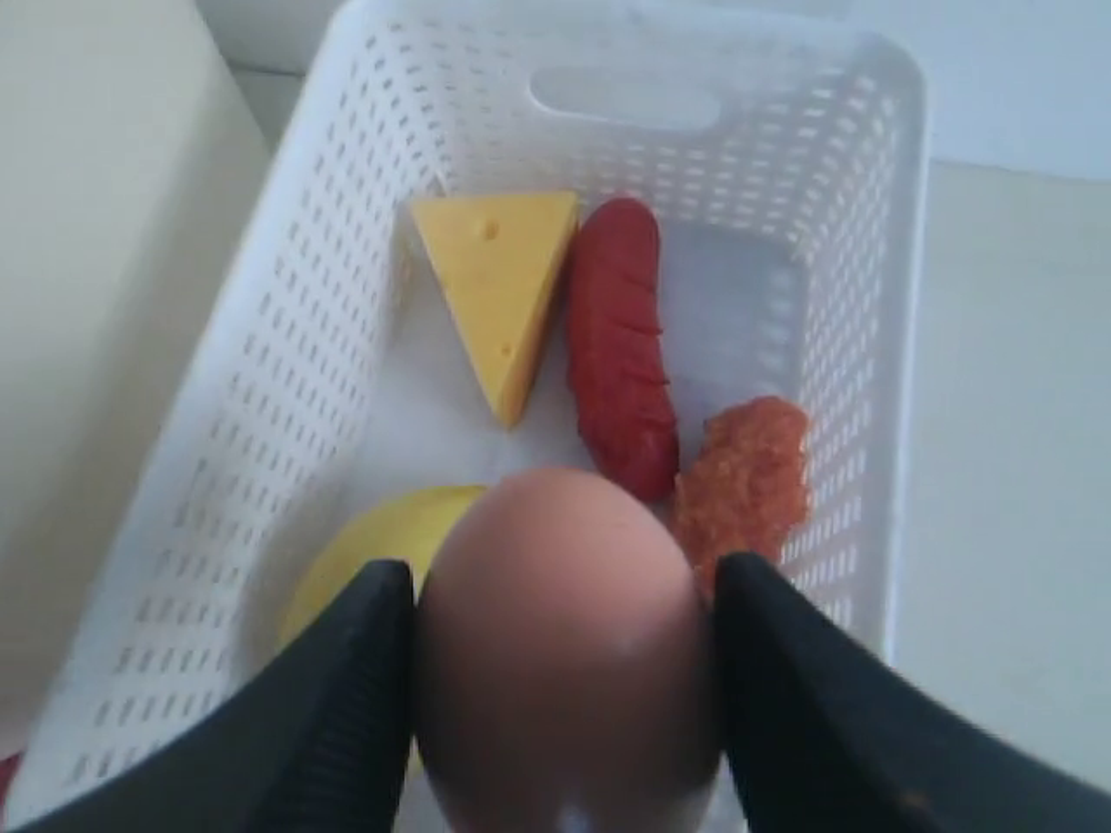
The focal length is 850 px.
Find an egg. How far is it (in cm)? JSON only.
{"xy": [565, 686], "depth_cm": 9.4}
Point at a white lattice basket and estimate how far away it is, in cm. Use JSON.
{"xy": [769, 134], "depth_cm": 23.3}
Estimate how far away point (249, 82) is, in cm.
31.5
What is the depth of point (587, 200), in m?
0.279
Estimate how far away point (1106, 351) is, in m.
0.255
